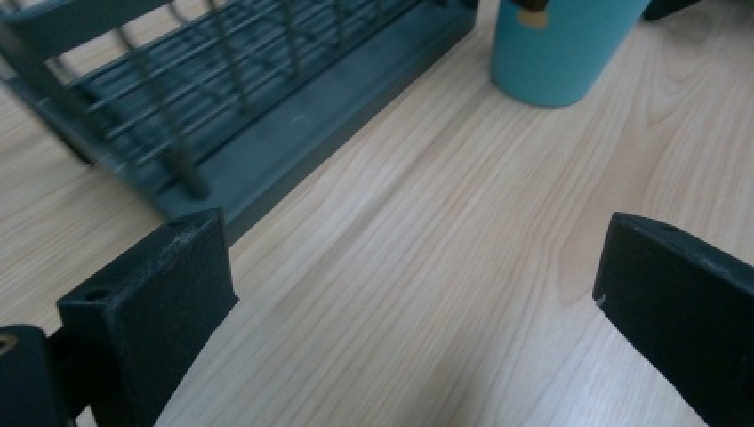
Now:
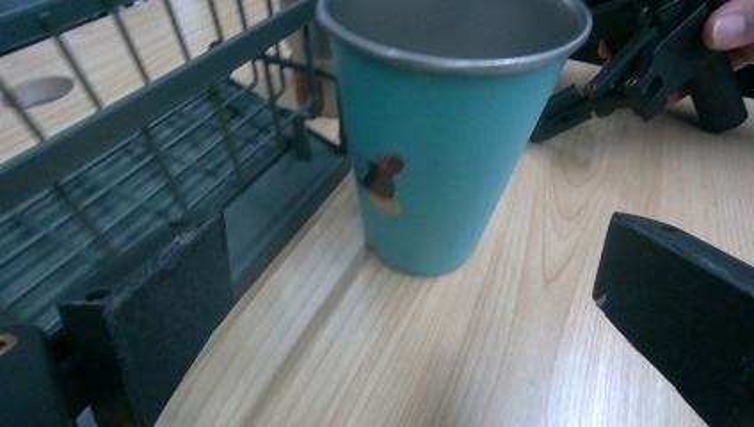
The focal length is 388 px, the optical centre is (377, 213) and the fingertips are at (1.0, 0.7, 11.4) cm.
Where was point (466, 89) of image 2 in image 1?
out of view
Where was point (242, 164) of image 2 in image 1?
[383, 6]
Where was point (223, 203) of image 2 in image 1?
[362, 39]
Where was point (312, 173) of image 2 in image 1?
[447, 17]
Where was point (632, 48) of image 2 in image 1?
out of view
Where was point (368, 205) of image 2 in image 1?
[514, 25]
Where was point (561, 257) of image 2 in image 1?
[665, 108]
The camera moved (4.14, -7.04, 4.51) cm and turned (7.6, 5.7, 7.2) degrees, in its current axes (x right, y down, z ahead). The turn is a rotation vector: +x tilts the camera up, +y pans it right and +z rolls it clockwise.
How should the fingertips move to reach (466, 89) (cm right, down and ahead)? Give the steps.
Same point in image 1: out of view, so can't triangulate
Depth by eye ≈ 10.2 cm
Right of the camera = (x - centre x) * depth / focal length = (466 - 377) * 10.2 / 388 = 2.3 cm
Down from the camera = (y - centre y) * depth / focal length = (89 - 213) * 10.2 / 388 = -3.3 cm
From the fingertips = (right, down, depth) - fingertips = (2.3, -3.3, 10.2) - (1.0, 0.7, 11.4) = (1.3, -4.0, -1.2) cm
Would closing now pinch that exact spot? no
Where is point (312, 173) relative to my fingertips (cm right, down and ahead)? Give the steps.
Same point in image 1: (447, 17)
Lens distortion: small
With the camera's turn undone = (447, 17) rotated by (-7.6, -5.7, -7.2) degrees = (385, 75)
Shift in y = 75 - 173 = -98 px
Pixels from centre = 75 - 213 = -138 px
Depth = (focal length * move down - pixels from centre * move ahead) / shift = (388 * (-7.04) - (-138) * 4.51) / (-98) = (-2731.52 - (-622.38)) / (-98) = -2109.14 / (-98) = 21.5 cm
Right of the camera = (x - centre x) * depth / focal length = (312 - 377) * 21.5 / 388 = -3.6 cm
Down from the camera = (y - centre y) * depth / focal length = (173 - 213) * 21.5 / 388 = -2.2 cm
From the fingertips = (right, down, depth) - fingertips = (-3.6, -2.2, 21.5) - (1.0, 0.7, 11.4) = (-4.6, -2.9, 10.1) cm
Would closing now pinch that exact spot? no
